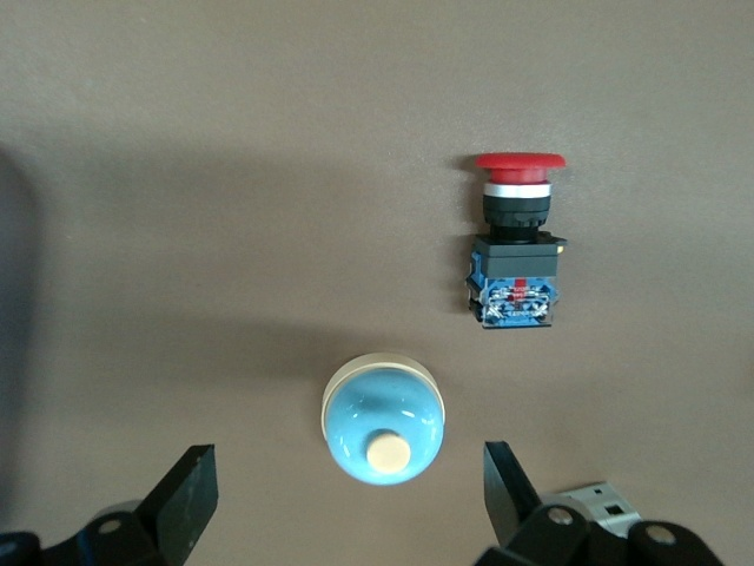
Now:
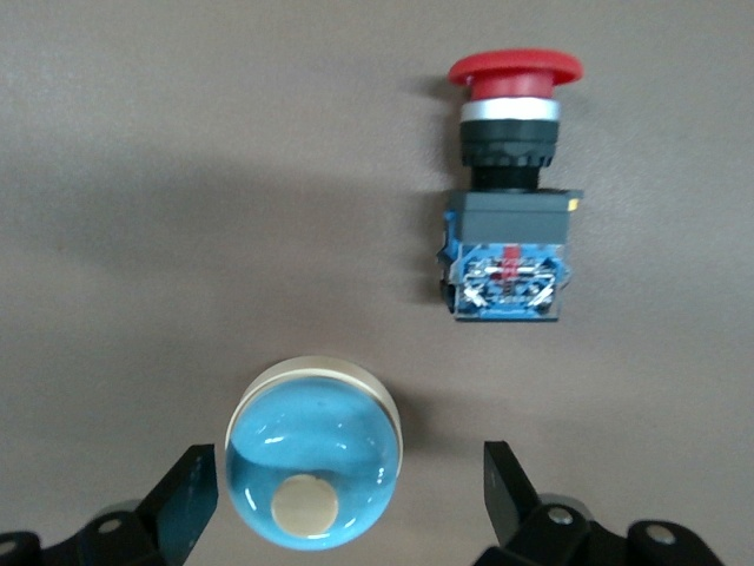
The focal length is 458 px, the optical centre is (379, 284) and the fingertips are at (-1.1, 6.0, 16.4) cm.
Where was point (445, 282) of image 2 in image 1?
[474, 301]
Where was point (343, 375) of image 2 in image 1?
[402, 365]
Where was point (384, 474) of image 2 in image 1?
[436, 431]
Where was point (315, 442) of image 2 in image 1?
[391, 411]
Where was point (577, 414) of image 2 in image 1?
[566, 385]
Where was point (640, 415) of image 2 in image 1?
[610, 384]
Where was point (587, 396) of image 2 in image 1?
[572, 373]
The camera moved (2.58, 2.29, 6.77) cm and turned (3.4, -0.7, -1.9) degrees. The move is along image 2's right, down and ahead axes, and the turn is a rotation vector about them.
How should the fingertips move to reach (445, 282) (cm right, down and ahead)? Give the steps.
Match in image 1: (474, 301)
Lens distortion: small
With the camera's turn undone = (474, 301) rotated by (-3.4, 0.7, 1.9) degrees = (479, 332)
Shift in y = 332 − 282 = 50 px
Pixels from centre = 332 − 284 = 48 px
Depth = (focal length × move down − pixels from centre × move ahead) / shift = (458 × 2.29 − 48 × 6.77) / 50 = (1048.82 − 324.96) / 50 = 723.86 / 50 = 14.5 cm
Right of the camera = (x − centre x) × depth / focal length = (445 − 379) × 14.5 / 458 = 2.1 cm
Down from the camera = (y − centre y) × depth / focal length = (282 − 284) × 14.5 / 458 = -0.1 cm
Offset = (right, down, depth) − fingertips = (2.1, -0.1, 14.5) − (-1.1, 6.0, 16.4) = (3.2, -6.1, -1.9) cm
Would closing now pinch that exact spot? no
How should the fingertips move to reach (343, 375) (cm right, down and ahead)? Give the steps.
Match in image 1: (402, 365)
Lens distortion: small
With the camera's turn undone = (402, 365) rotated by (-3.4, 0.7, 1.9) degrees = (405, 394)
Shift in x = 405 − 343 = 62 px
Pixels from centre = 405 − 379 = 26 px
Depth = (focal length × move right − pixels from centre × move ahead) / shift = (458 × 2.58 − 26 × 6.77) / 62 = (1181.64 − 176.02) / 62 = 1005.62 / 62 = 16.2 cm
Right of the camera = (x − centre x) × depth / focal length = (343 − 379) × 16.2 / 458 = -1.3 cm
Down from the camera = (y − centre y) × depth / focal length = (375 − 284) × 16.2 / 458 = 3.2 cm
Offset = (right, down, depth) − fingertips = (-1.3, 3.2, 16.2) − (-1.1, 6.0, 16.4) = (-0.2, -2.8, -0.2) cm
Would closing now pinch that exact spot? no
